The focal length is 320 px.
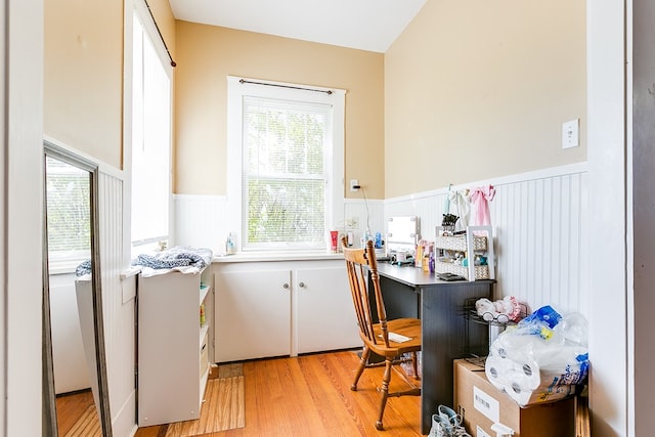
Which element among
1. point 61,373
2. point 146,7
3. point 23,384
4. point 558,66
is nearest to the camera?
point 23,384

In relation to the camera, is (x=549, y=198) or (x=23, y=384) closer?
(x=23, y=384)

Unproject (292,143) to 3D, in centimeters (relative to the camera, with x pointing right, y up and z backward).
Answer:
(-32, 67, -287)

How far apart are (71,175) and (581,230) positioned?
193cm

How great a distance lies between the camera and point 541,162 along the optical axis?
4.87 ft

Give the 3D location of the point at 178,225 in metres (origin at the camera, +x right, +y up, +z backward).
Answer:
(-1.21, -0.06, -2.58)

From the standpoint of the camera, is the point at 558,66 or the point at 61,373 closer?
the point at 61,373

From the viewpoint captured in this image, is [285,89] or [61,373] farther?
[285,89]

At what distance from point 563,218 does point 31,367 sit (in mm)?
1780

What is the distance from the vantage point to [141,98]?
195cm

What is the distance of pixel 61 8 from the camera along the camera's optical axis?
1015 millimetres

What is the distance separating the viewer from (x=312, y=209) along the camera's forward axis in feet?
9.59

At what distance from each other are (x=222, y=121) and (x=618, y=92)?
98.1 inches

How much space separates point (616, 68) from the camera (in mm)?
1103

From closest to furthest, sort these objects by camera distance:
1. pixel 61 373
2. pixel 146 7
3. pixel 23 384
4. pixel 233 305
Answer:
pixel 23 384, pixel 61 373, pixel 146 7, pixel 233 305

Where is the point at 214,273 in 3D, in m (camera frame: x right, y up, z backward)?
(-0.86, -0.42, -2.42)

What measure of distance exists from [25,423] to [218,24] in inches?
114

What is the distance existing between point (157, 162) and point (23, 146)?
1.92m

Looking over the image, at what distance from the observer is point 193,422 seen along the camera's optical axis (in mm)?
1744

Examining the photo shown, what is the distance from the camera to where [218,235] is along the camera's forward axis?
8.73 ft

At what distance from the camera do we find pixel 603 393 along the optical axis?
44.5 inches

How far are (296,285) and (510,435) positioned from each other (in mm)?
1681

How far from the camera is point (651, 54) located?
107cm
